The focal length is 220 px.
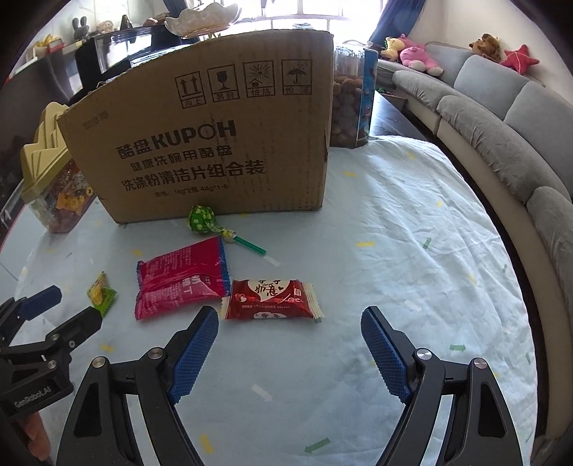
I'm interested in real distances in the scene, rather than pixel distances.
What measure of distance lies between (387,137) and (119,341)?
400mm

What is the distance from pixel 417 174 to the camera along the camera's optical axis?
9.22 inches

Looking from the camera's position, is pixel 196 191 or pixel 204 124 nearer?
pixel 204 124

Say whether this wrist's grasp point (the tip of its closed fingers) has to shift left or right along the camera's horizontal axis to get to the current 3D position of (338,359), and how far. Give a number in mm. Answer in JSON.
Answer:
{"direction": "right", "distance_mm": 29}

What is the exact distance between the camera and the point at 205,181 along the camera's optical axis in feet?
0.532

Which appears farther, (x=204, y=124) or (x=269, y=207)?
(x=269, y=207)

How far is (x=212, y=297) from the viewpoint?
140 millimetres

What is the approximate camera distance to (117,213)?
184 millimetres

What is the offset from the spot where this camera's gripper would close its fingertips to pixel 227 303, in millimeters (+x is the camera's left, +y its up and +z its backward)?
(41, 0, -4)

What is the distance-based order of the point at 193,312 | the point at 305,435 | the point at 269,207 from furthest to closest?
the point at 269,207, the point at 193,312, the point at 305,435

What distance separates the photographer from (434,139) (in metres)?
0.950

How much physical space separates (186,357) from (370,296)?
0.403ft

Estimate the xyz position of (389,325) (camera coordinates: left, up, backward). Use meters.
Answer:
(-0.046, -0.036, -0.090)

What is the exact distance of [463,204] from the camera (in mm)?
202

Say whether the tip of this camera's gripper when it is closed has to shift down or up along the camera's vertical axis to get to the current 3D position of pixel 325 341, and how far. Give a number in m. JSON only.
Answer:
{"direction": "down", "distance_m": 0.023}

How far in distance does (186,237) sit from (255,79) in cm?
14.3

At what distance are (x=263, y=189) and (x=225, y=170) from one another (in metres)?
0.035

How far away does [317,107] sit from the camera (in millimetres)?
115

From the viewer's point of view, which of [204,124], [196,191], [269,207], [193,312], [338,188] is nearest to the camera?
[204,124]

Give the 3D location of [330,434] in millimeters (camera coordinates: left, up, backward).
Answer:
(-24, -109, -93)

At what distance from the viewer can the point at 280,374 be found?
0.119 metres

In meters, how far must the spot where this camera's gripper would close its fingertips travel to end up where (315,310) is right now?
0.017

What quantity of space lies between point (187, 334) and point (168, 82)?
0.464 feet

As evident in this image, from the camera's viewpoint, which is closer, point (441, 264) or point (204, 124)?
point (204, 124)

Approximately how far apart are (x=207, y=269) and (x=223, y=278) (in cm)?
1.3

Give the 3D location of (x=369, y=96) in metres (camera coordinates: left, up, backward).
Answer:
(-0.099, 0.187, -0.215)

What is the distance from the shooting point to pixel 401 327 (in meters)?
0.130
